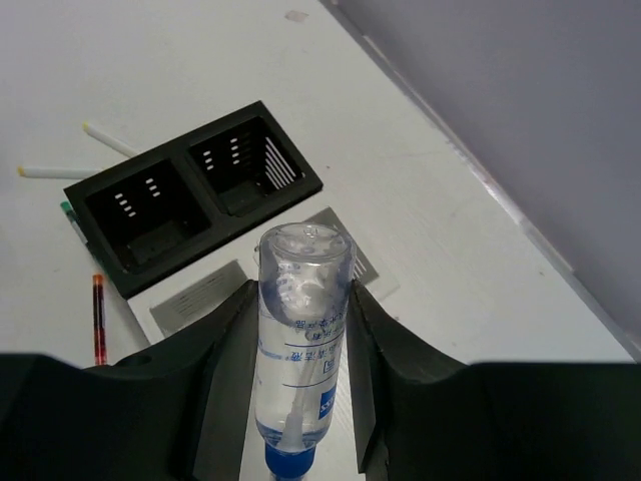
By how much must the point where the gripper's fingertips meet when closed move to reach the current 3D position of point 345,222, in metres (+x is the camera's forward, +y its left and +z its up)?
(0.190, -0.027, 0.037)

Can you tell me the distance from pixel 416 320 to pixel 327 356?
1.060 ft

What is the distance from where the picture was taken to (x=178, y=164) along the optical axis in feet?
1.105

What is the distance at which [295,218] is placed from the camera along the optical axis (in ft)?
1.096

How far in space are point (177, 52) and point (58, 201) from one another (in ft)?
0.845

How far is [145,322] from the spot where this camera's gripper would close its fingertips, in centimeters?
19.1

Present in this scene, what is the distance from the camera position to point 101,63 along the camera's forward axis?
20.25 inches

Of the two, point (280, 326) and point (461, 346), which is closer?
point (280, 326)

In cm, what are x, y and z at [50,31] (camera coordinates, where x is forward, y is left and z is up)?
(52.1, 36.3, 28.8)

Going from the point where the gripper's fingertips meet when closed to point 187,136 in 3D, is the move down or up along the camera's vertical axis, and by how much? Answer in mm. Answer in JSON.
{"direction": "up", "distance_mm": 114}

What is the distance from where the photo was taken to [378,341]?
8.9 cm

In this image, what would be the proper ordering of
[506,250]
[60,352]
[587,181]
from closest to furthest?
[60,352], [587,181], [506,250]

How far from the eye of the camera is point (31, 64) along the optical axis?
0.499 meters

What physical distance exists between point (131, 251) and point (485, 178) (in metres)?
0.463

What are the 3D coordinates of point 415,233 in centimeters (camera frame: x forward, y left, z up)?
(49.3, -11.8, 1.6)

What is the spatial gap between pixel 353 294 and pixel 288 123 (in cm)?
43.5

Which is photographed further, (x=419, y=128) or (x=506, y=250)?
(x=419, y=128)

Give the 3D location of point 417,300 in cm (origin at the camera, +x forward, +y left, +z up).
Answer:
(46.4, -11.4, -6.3)

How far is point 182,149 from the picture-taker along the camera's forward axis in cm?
34.2

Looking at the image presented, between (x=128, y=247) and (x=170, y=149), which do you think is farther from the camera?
(x=128, y=247)

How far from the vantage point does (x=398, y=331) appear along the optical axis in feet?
0.313

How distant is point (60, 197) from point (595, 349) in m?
0.661

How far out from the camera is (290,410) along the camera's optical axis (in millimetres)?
157

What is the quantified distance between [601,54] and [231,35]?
456 mm

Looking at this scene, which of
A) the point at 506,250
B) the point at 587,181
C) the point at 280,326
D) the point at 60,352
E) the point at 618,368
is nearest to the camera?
the point at 618,368

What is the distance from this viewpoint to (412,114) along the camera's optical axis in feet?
1.832

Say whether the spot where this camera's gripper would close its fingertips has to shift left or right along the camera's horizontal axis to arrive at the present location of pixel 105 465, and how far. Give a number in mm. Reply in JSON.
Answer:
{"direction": "left", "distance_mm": 20}
